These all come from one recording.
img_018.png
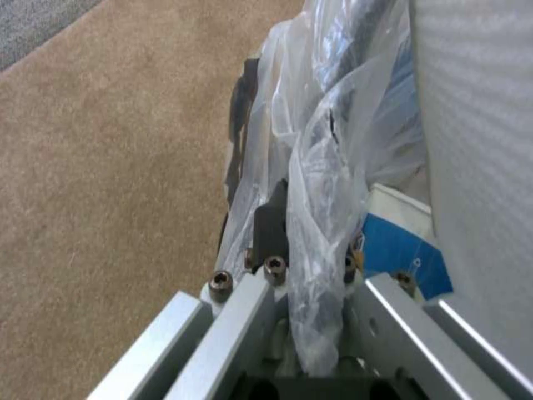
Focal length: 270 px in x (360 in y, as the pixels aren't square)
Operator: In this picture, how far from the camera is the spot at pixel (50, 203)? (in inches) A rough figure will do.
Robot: Approx. 14 in
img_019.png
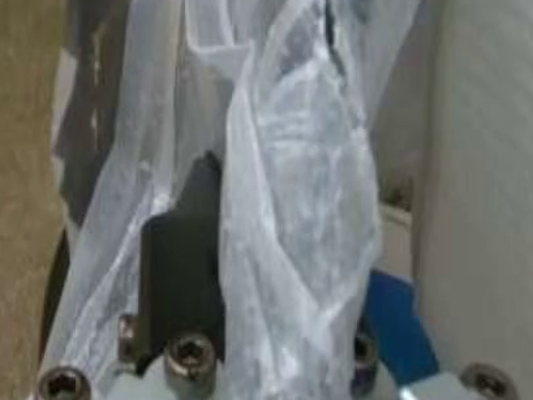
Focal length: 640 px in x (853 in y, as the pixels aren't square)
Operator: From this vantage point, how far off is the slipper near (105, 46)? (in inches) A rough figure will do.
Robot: Approx. 7 in
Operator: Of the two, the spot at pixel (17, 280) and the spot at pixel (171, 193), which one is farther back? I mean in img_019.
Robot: The spot at pixel (17, 280)
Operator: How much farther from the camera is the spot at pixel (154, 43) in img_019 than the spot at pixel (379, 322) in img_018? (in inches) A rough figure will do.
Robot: 3 in
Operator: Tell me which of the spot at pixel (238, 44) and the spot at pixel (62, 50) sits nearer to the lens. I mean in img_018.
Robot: The spot at pixel (62, 50)
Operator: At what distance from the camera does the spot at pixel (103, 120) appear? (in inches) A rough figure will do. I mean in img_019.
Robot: Approx. 7 in
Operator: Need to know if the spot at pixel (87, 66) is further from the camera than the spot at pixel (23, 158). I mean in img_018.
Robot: Yes
